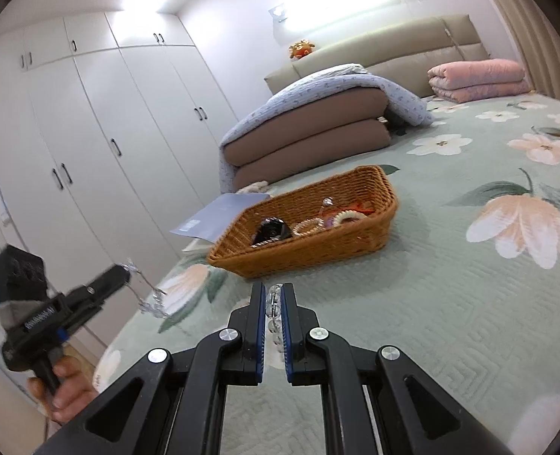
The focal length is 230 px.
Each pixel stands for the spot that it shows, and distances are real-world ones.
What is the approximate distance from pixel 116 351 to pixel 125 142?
49.01 inches

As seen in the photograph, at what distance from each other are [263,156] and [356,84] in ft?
1.392

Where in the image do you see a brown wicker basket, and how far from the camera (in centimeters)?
(348, 239), 26.5 centimeters

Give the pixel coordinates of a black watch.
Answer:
[271, 230]

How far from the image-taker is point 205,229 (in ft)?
1.881

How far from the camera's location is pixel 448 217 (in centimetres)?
26.0

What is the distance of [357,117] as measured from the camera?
26.18 inches

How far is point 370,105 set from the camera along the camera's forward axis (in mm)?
628

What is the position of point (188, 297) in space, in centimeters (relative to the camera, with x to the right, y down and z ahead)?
(-17.5, 13.4, 40.4)

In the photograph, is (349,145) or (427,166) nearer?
(427,166)

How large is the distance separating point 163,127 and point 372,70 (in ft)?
5.116

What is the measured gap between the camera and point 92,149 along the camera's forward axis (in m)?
0.913

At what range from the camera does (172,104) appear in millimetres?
1447

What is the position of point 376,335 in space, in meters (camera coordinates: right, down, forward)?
(0.090, 0.099, 0.185)

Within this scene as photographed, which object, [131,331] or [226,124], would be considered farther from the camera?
[226,124]

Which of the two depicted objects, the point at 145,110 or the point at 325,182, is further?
the point at 145,110

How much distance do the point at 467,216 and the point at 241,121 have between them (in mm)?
784

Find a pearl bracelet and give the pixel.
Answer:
(306, 226)

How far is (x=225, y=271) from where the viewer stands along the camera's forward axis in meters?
0.429

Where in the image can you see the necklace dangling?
[151, 303]

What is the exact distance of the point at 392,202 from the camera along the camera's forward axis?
0.793ft
